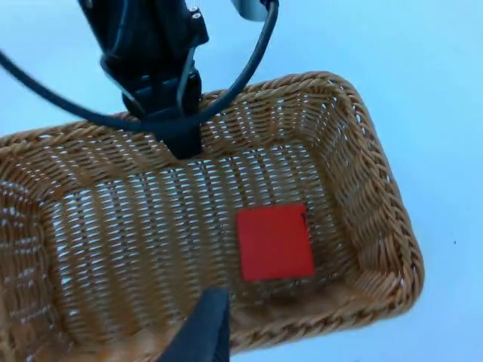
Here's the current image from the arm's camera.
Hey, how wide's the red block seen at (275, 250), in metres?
Close to 0.065 m.

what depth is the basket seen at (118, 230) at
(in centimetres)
The depth is 47.3 cm.

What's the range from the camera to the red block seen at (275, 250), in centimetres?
Estimated at 41.6 cm.

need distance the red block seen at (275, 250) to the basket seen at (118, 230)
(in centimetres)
I'd say 16.8 cm.

